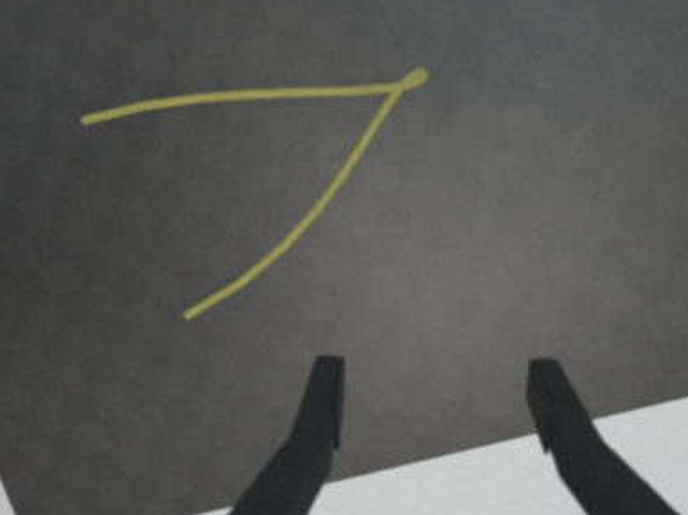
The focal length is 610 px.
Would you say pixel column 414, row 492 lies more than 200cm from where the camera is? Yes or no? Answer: No.
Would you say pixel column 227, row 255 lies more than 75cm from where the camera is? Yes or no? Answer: No.
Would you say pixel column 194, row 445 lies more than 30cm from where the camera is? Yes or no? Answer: Yes.
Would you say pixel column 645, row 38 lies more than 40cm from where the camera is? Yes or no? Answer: No.
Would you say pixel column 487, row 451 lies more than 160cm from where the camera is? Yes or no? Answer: No.
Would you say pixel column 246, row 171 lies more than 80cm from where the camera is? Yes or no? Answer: No.
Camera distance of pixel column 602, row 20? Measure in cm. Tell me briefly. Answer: Maybe 28cm.
